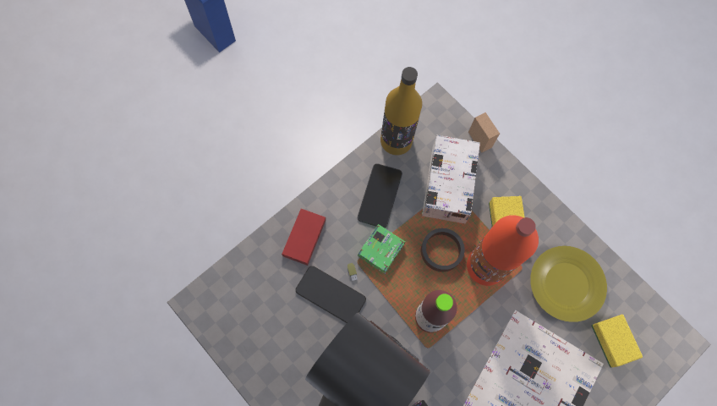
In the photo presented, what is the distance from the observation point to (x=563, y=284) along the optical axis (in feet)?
4.363

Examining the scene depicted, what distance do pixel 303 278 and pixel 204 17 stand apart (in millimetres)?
1231

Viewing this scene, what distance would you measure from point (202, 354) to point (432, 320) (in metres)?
1.061

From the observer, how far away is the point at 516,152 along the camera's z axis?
2216 mm

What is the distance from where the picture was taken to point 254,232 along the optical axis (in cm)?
135.5

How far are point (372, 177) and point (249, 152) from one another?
90.9 cm

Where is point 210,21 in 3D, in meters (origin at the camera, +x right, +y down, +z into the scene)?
(-0.517, -0.636, 2.136)

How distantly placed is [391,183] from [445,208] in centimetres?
14.7

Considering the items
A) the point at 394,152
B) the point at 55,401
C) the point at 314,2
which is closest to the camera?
the point at 394,152

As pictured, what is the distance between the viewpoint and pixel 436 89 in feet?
4.858

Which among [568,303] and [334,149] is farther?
[334,149]

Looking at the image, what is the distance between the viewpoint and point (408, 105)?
122.0cm

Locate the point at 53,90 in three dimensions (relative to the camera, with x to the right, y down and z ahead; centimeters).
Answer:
(-112.5, -41.4, 225.0)

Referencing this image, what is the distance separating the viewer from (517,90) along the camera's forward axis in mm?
2297

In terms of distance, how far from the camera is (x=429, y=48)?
2.347m

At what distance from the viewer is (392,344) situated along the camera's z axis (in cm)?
75.0

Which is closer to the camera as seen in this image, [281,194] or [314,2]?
[281,194]
